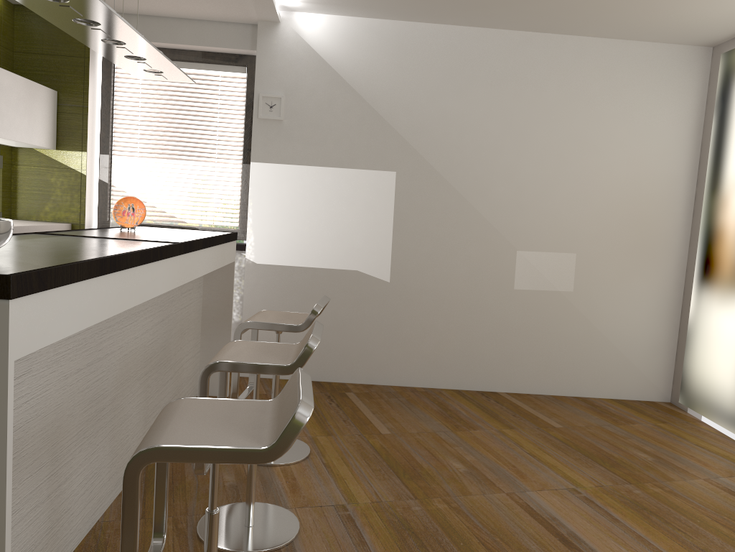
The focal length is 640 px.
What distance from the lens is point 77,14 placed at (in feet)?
7.82

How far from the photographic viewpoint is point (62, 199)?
4851 mm

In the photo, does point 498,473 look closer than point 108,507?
No

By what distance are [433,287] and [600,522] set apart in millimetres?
2328

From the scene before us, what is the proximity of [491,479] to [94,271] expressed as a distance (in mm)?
2310

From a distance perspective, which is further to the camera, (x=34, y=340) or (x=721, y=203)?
(x=721, y=203)

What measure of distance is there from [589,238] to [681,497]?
2.20m

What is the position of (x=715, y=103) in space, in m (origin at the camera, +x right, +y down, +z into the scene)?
(2.56, -1.27, 4.68)

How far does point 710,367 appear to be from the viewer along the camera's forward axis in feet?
14.9

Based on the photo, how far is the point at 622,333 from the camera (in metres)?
5.00

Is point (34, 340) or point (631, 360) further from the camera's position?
point (631, 360)

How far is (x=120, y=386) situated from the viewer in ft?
9.07

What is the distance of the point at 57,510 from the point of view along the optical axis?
2.20m

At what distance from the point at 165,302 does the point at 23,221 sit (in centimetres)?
208

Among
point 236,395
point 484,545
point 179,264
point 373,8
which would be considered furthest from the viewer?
point 373,8

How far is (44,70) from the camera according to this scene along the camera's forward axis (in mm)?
4754

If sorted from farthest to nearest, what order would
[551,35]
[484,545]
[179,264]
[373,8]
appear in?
[551,35] > [373,8] > [179,264] > [484,545]

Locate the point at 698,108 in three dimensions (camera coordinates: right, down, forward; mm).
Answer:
(2523, -1277, 4849)

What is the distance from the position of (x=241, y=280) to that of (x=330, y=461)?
78.7 inches

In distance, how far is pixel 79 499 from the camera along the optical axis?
239cm

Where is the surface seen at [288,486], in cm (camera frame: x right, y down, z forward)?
(-38, 101, 305)

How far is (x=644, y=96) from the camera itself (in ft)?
15.8

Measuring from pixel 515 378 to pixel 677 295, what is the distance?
1424 mm
